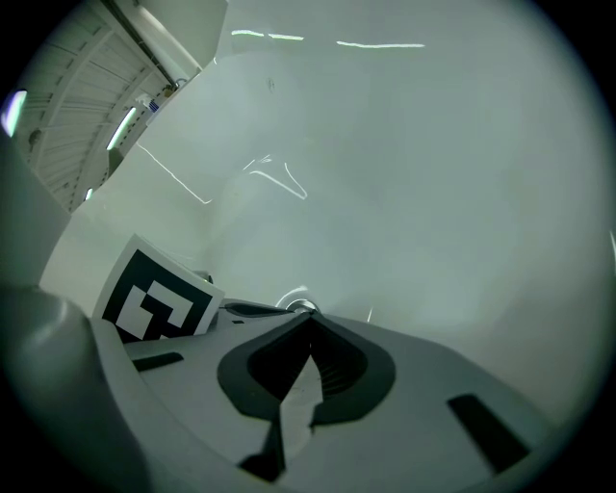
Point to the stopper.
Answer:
(299, 306)

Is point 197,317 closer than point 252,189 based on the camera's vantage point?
Yes

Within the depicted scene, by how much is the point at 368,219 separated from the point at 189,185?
752mm

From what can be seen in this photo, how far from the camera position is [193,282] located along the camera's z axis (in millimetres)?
70

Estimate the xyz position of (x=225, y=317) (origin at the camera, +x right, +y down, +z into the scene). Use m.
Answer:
(-0.079, 0.069, 0.117)

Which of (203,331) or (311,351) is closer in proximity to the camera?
(203,331)

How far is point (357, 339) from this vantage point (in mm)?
65

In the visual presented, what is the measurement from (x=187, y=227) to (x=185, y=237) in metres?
0.046

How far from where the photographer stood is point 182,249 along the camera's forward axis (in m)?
0.426

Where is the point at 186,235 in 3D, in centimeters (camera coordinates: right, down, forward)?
(-46.9, -3.2, 45.6)

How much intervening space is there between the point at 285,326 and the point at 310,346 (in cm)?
3.4

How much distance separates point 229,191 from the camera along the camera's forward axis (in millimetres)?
520

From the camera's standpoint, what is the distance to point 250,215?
37.7 centimetres

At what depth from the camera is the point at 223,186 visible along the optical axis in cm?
55.8

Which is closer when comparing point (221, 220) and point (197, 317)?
point (197, 317)

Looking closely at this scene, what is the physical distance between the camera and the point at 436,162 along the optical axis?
128 mm

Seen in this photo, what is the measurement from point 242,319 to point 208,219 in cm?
54.6

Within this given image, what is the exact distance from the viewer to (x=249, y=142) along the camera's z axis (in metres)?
0.485
